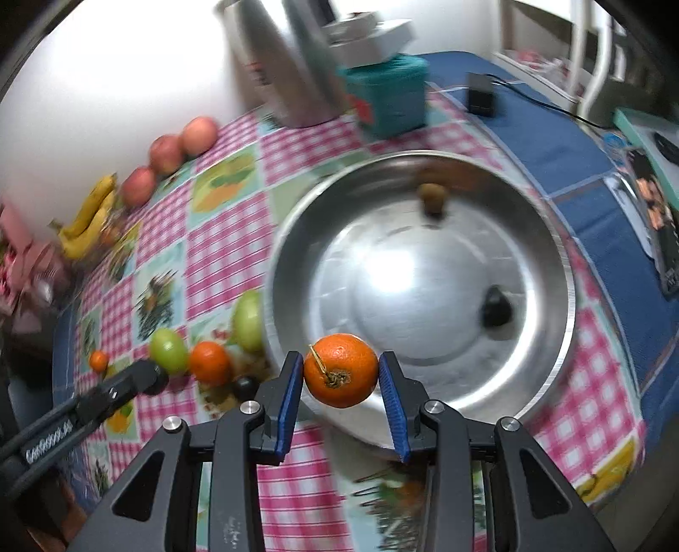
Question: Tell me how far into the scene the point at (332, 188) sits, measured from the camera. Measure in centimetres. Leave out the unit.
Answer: 21.0

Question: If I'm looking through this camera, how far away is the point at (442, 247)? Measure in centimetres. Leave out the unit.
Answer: 19.8

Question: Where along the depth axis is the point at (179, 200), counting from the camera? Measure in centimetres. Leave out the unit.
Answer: 32.6

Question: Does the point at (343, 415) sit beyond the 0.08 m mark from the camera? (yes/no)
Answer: yes

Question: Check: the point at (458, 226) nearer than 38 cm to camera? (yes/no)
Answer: yes

